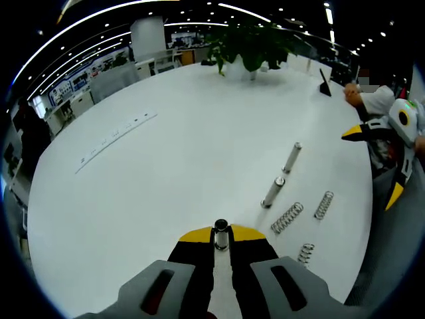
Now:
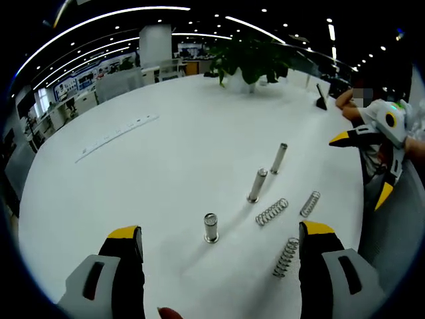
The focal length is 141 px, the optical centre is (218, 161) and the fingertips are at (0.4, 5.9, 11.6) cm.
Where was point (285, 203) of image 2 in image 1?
[300, 207]
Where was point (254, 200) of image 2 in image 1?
[269, 206]
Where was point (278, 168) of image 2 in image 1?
[291, 168]
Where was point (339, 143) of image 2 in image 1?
[351, 138]
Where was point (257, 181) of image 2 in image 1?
[273, 190]
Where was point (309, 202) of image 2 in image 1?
[323, 203]
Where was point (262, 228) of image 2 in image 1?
[278, 236]
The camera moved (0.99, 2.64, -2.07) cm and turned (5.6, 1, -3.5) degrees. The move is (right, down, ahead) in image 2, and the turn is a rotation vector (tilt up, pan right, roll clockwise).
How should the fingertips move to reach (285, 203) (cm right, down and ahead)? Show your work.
In image 1: (300, 207)
Lens distortion: too large to triangulate
Estimated depth ≈ 18.7 cm
Right of the camera ≈ 10.1 cm
Down from the camera ≈ 6.2 cm
Offset = (right, down, depth) - fingertips = (10.1, 6.2, 18.7) - (0.4, 5.9, 11.6) = (9.7, 0.3, 7.1) cm
Would closing now pinch that exact spot? no
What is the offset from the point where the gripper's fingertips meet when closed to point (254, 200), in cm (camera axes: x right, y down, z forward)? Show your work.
In image 1: (269, 206)
Lens distortion: too large to triangulate
Estimated depth ≈ 19.2 cm
Right of the camera ≈ 5.2 cm
Down from the camera ≈ 5.6 cm
Offset = (right, down, depth) - fingertips = (5.2, 5.6, 19.2) - (0.4, 5.9, 11.6) = (4.8, -0.3, 7.6) cm
Would closing now pinch that exact spot? no
